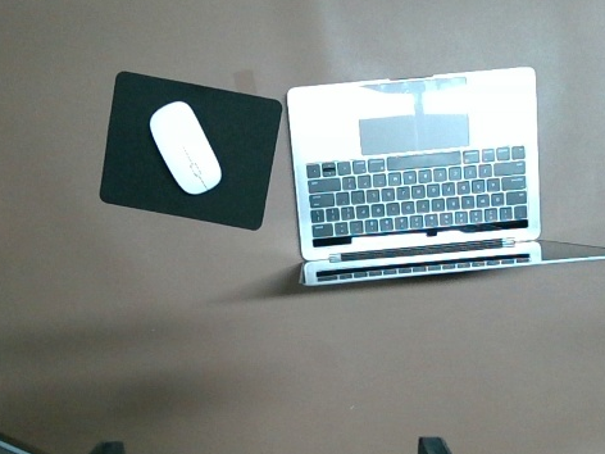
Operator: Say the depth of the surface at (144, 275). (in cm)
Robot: 63.3cm
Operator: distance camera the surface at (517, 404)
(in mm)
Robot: 641mm
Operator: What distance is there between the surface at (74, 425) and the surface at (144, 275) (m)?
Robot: 0.227m
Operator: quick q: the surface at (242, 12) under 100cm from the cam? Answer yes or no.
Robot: Yes
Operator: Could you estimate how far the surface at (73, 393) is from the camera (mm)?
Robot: 642mm
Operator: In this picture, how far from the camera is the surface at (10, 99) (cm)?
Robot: 62.2cm
